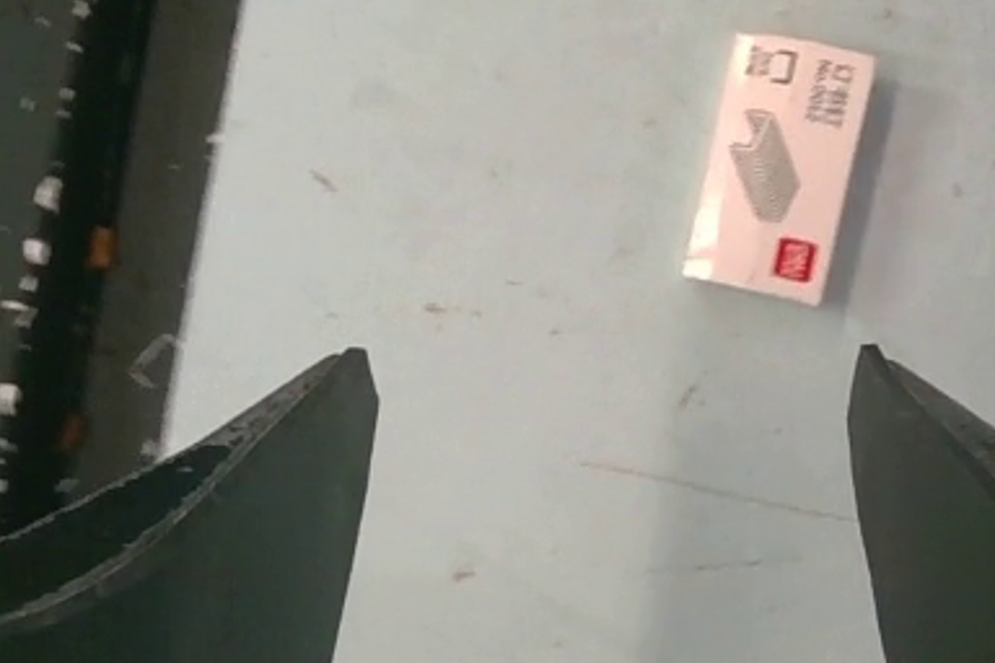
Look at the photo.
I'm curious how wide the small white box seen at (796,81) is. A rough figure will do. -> 3 cm
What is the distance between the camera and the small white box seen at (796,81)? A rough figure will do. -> 24 cm
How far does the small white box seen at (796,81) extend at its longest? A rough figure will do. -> 5 cm
